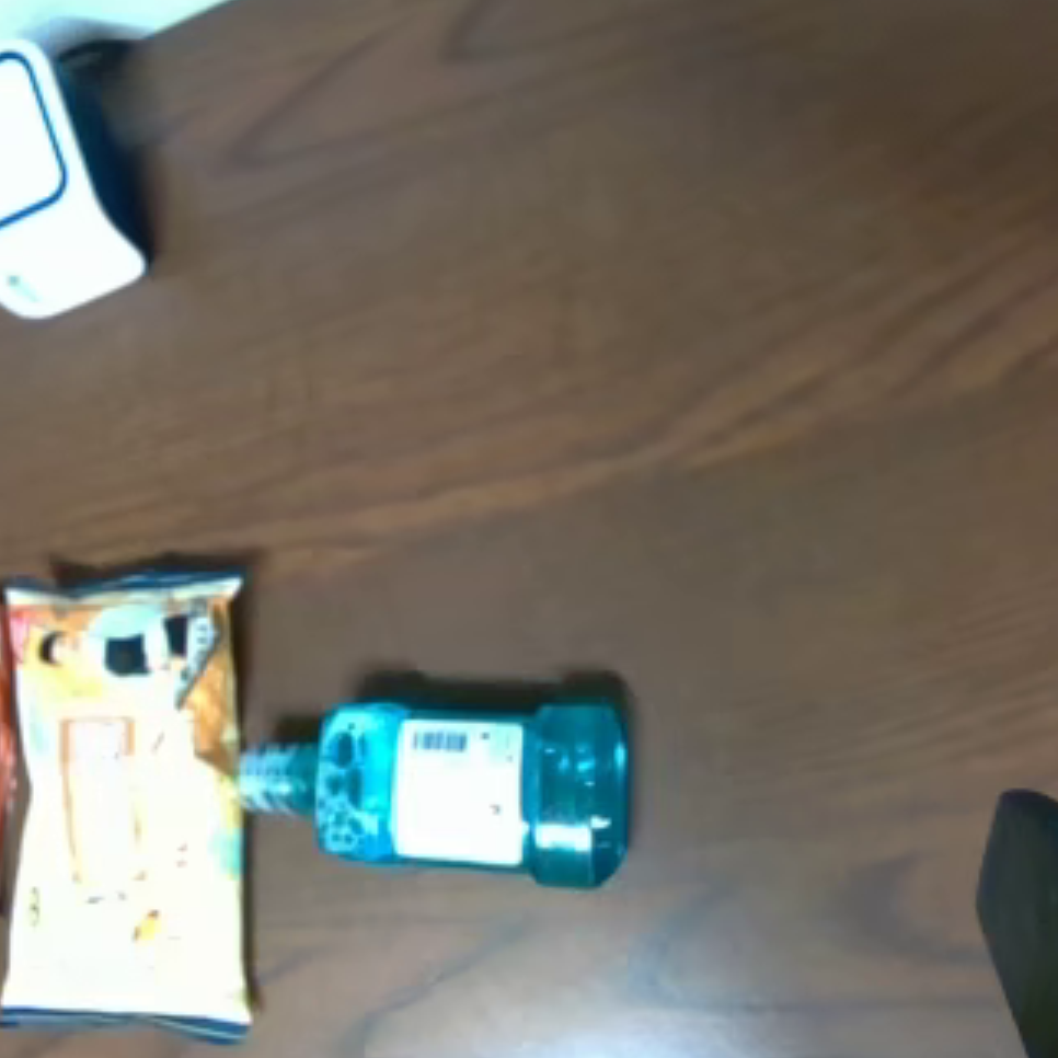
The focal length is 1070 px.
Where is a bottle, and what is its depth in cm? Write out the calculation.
Position in the image: (428, 786)
Opposite edges: (241, 793), (625, 793)
Size in pixels = 625 - 241 = 384 px
Actual size ≈ 17.5 cm
Distance from the camera = focal length · actual size / size in pixels = 1070 · 17.5 / 384 = 48.8 cm
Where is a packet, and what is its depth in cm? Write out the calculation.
Position in the image: (129, 865)
Opposite edges: (123, 579), (123, 1020)
Size in pixels = 1020 - 579 = 441 px
Actual size ≈ 21.2 cm
Distance from the camera = focal length · actual size / size in pixels = 1070 · 21.2 / 441 = 51.4 cm
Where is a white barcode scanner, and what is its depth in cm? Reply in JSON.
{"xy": [27, 162], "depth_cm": 56.1}
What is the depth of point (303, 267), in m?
0.58
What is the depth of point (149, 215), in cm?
62.3
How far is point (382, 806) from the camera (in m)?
0.47
